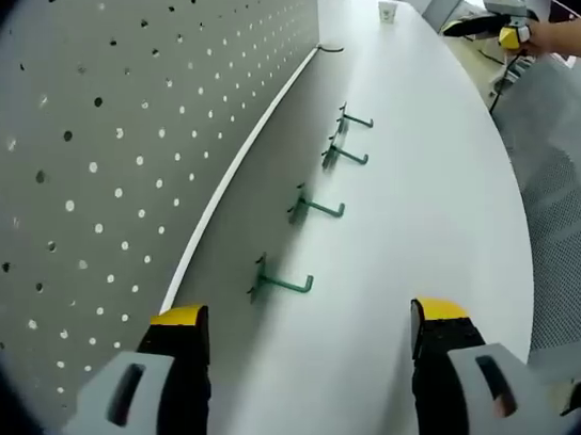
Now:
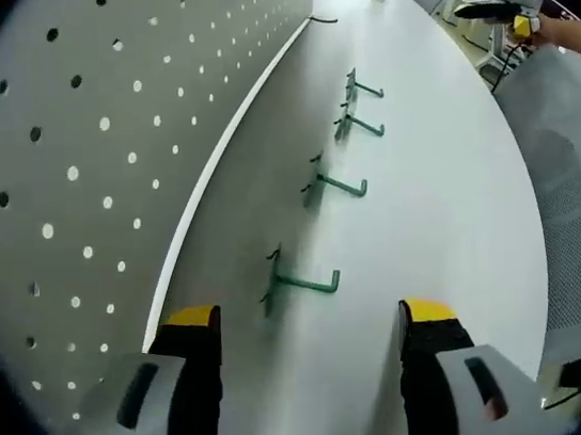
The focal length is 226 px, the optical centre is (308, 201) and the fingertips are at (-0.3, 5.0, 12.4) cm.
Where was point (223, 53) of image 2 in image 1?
[229, 97]
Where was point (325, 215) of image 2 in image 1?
[307, 231]
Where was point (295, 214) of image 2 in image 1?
[281, 229]
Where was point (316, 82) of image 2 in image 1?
[314, 115]
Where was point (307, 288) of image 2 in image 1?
[286, 287]
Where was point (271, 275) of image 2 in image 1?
[257, 274]
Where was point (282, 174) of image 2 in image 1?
[274, 195]
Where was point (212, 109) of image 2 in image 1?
[220, 144]
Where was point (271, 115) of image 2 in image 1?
[272, 147]
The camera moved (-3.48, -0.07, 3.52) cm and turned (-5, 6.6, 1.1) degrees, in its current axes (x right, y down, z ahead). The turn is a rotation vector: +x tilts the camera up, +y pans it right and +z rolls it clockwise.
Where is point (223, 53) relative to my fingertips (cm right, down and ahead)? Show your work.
In image 1: (229, 97)
Lens distortion: too large to triangulate
Depth ≈ 14.0 cm
Right of the camera ≈ -6.6 cm
Down from the camera ≈ -11.5 cm
Offset = (right, down, depth) − fingertips = (-6.6, -11.5, 14.0) − (-0.3, 5.0, 12.4) = (-6.3, -16.5, 1.6) cm
Between the fingers? no
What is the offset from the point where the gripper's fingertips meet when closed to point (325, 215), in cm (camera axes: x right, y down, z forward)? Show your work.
In image 1: (307, 231)
Lens distortion: small
Without the rotation = (307, 231) rotated by (5, -6.6, -1.1) degrees = (281, 211)
Parallax in x = 281 − 325 = -44 px
Pixels from centre = 281 − 308 = -27 px
Depth = (focal length × move right − pixels from centre × move ahead) ÷ parallax = (226 × (-3.48) − (-27) × 3.52) ÷ (-44) = (-786.48 − (-95.04)) ÷ (-44) = -691.44 ÷ (-44) = 15.7 cm
Right of the camera = (x − centre x) × depth ÷ focal length = (325 − 308) × 15.7 ÷ 226 = 1.2 cm
Down from the camera = (y − centre y) × depth ÷ focal length = (215 − 201) × 15.7 ÷ 226 = 1.0 cm
Offset = (right, down, depth) − fingertips = (1.2, 1.0, 15.7) − (-0.3, 5.0, 12.4) = (1.5, -4.0, 3.3) cm
Between the fingers? no
